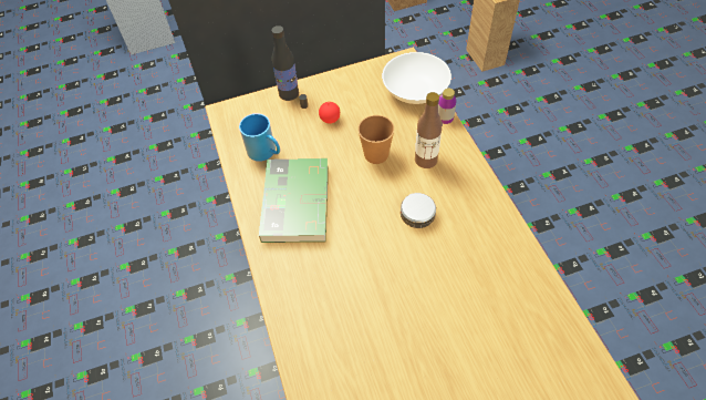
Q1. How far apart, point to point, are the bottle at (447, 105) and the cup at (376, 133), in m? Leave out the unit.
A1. 0.20

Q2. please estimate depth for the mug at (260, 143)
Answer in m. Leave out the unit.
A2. 1.46

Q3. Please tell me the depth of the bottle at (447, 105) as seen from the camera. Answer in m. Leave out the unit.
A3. 1.51

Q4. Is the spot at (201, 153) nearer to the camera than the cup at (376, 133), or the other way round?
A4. cup at (376, 133)

